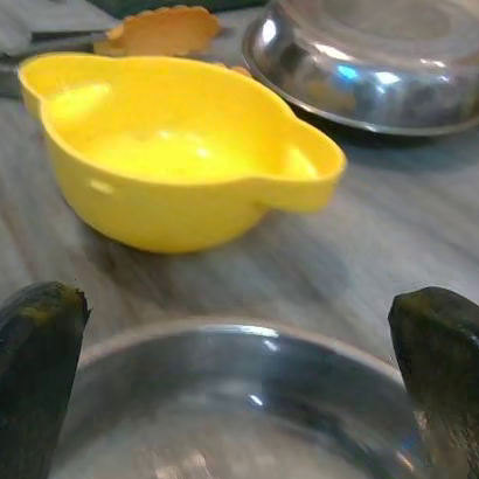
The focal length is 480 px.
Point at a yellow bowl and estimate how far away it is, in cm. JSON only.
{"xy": [175, 151], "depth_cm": 25.0}
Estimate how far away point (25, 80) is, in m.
0.202
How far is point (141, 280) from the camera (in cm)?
20.3
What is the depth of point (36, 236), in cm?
21.6
